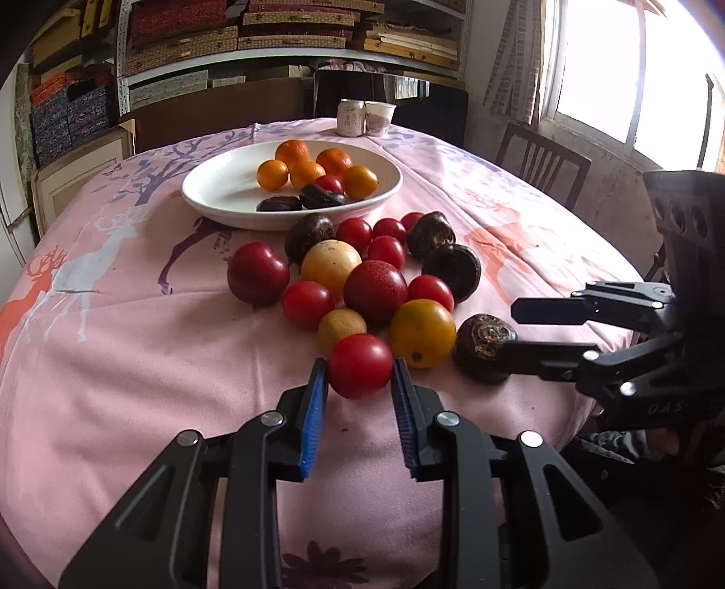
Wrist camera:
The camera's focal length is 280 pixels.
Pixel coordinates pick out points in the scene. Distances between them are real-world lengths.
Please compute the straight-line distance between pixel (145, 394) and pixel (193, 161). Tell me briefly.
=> Somewhere around 46.6 cm.
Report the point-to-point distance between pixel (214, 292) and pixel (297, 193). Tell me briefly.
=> 16.8 cm or so.
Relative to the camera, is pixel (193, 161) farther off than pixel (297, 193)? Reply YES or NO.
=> YES
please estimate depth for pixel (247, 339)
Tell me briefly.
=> About 15.9 cm.
